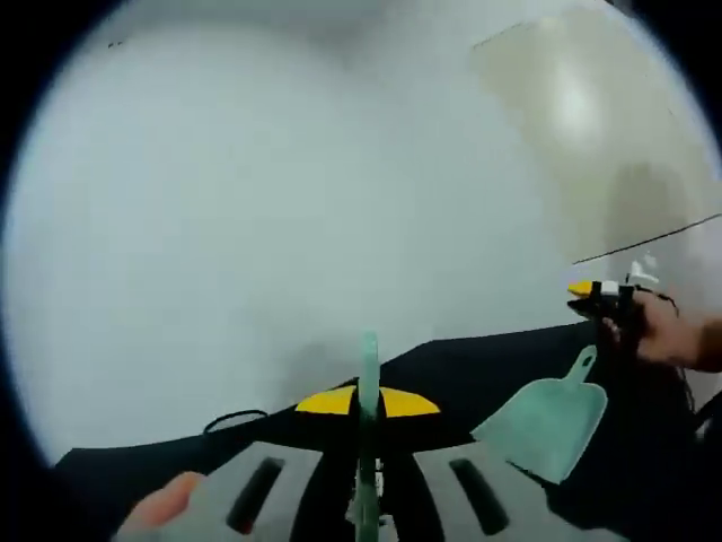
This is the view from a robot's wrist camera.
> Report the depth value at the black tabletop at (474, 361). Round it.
48 centimetres
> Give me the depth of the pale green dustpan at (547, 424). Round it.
18 centimetres
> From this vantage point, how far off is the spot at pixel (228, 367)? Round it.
43 centimetres
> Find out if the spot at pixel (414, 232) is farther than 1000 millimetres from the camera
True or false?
false
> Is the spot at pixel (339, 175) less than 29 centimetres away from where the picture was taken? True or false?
false
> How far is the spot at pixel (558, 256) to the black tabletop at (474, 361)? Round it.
34 centimetres
